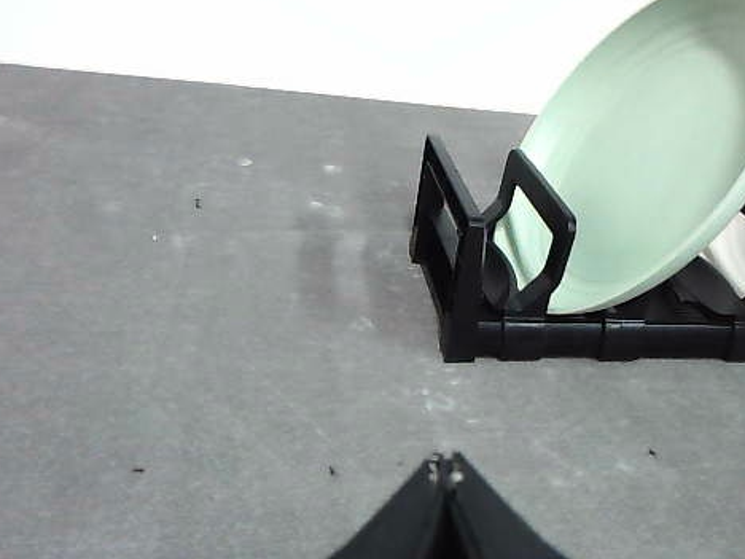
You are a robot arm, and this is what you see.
[request] How far away from the viewer does the green plate at (663, 137) sit?
(1) 662 mm
(2) 399 mm
(3) 241 mm
(4) 145 mm
[reply] (2) 399 mm
[request] The gripper tips — how far from the plate rack at (623, 335)?
(1) 438 mm
(2) 274 mm
[reply] (2) 274 mm
[request] Would you need to slide right to line up with the green plate at (663, 137)?
(1) No
(2) Yes
[reply] (2) Yes
[request] Identify whether the end effector should move up or down in the wrist image to point at the green plate at (663, 137).
(1) down
(2) up
[reply] (2) up
